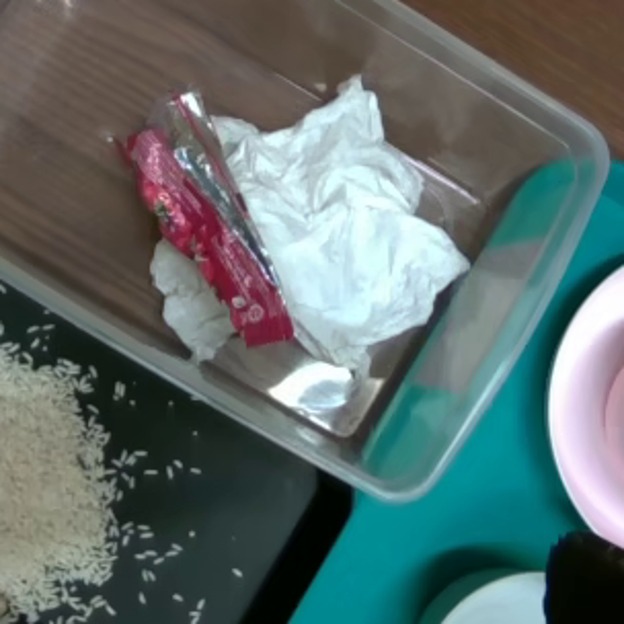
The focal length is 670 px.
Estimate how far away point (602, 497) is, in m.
0.357
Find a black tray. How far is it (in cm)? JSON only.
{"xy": [263, 508], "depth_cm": 36.4}
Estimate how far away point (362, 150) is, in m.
0.340
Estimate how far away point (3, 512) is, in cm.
35.2
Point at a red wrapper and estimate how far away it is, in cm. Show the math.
Location: (173, 148)
Opposite edges: (155, 111), (255, 345)
Size in pixels = √((255 − 155)² + (345 − 111)²) = 254 px
Physical size ≈ 12.5 cm
Depth = focal length × physical size ÷ size in pixels = 670 × 12.5 ÷ 254 = 33.0 cm
